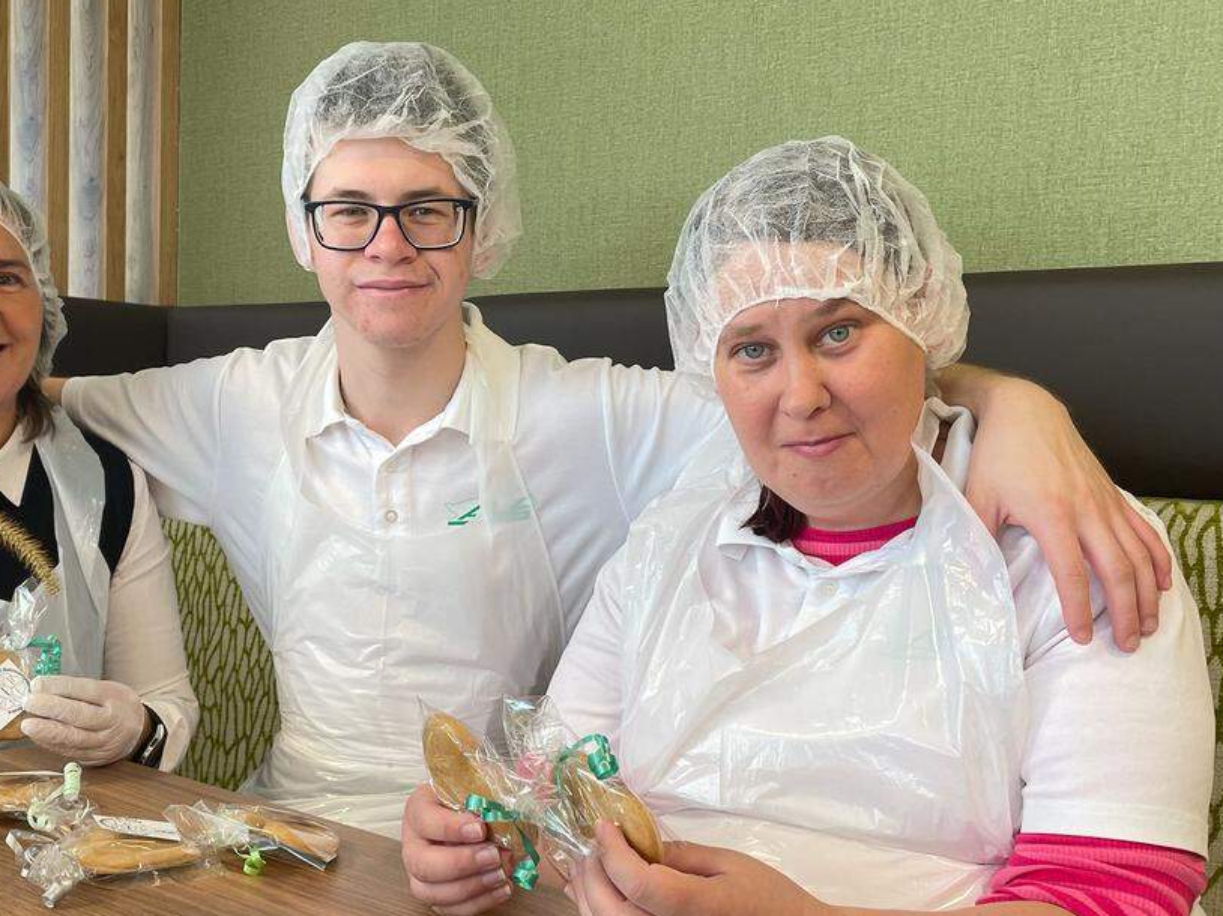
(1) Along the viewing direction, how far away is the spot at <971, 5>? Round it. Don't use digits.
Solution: one hundred eighty-seven centimetres
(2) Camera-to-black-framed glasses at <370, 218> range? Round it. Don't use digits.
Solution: one hundred sixty-two centimetres
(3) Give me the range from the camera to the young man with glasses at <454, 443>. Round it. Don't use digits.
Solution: one hundred sixty-nine centimetres
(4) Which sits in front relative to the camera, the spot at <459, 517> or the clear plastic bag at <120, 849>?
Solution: the clear plastic bag at <120, 849>
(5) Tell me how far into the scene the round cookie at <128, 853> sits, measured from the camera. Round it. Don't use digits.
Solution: one hundred seventeen centimetres
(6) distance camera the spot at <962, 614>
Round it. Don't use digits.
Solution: one hundred twenty centimetres
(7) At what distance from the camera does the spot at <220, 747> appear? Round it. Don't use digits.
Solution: two hundred thirty-one centimetres
